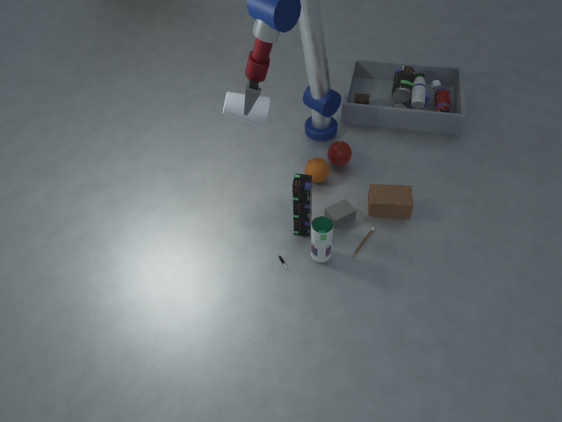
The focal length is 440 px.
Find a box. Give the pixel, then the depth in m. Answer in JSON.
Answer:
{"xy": [302, 204], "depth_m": 1.127}

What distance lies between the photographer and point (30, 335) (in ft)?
3.47

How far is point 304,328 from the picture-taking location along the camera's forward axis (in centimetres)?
104.2

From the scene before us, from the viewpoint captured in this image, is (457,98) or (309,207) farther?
(457,98)

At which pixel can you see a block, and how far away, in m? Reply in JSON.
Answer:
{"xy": [341, 213], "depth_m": 1.225}

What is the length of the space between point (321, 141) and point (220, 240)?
509 mm

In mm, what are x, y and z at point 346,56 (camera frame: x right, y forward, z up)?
(272, 1833, 640)

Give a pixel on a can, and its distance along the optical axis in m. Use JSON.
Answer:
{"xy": [321, 239], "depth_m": 1.083}

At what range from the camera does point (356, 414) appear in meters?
0.91

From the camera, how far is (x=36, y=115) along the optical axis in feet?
5.41

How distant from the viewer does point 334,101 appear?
1393 millimetres

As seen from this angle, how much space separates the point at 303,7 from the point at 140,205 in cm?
72.3

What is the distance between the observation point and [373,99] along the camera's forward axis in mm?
1614

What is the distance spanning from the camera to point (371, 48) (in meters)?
1.87

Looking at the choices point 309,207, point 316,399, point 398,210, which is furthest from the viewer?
point 398,210

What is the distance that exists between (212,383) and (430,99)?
48.41 inches

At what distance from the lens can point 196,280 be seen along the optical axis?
3.745ft

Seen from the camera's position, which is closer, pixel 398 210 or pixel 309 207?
pixel 309 207

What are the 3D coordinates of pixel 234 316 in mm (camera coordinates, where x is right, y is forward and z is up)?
(-112, 1071, -255)

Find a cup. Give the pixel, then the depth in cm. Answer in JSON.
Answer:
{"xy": [238, 108], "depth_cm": 117.2}

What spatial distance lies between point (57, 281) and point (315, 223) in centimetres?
69.3
